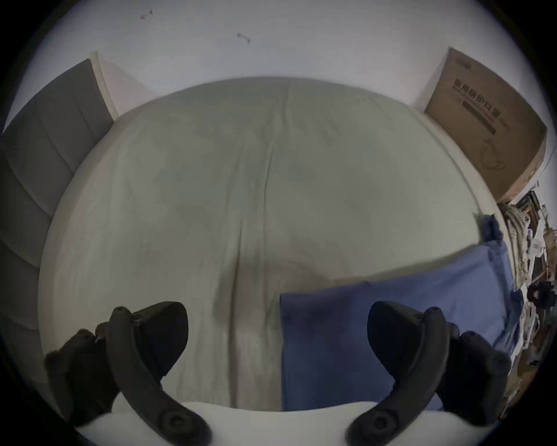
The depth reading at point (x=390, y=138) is 10 inches.
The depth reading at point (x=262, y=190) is 6 inches.
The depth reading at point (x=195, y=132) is 9 inches.
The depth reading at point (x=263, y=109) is 10 inches.
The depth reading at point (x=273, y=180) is 7 inches.
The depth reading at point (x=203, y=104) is 11 inches.
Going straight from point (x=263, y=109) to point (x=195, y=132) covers 5 inches.
